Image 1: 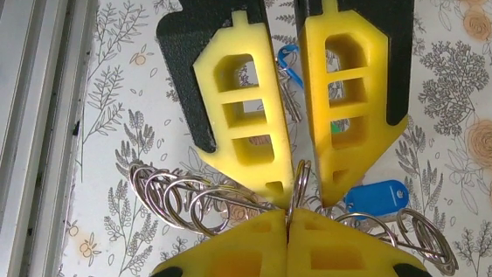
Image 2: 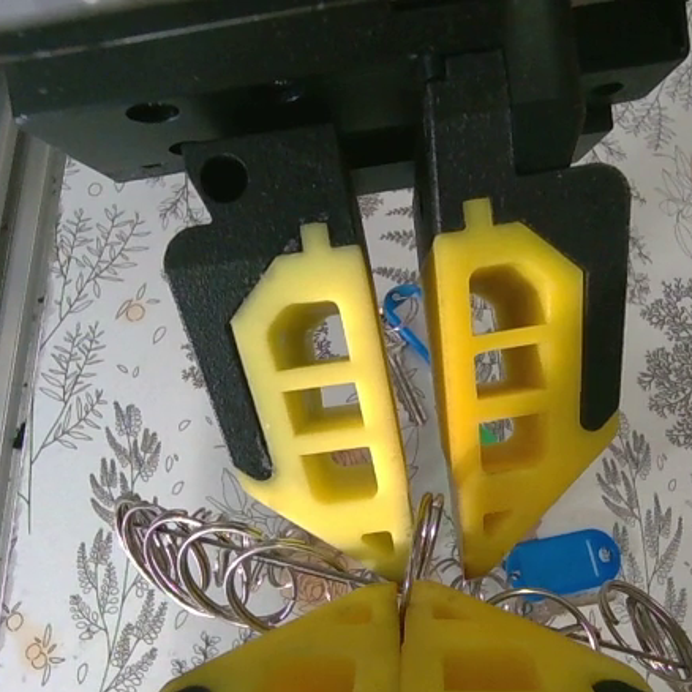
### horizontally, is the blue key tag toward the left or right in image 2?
right

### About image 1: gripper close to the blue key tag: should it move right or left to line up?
right

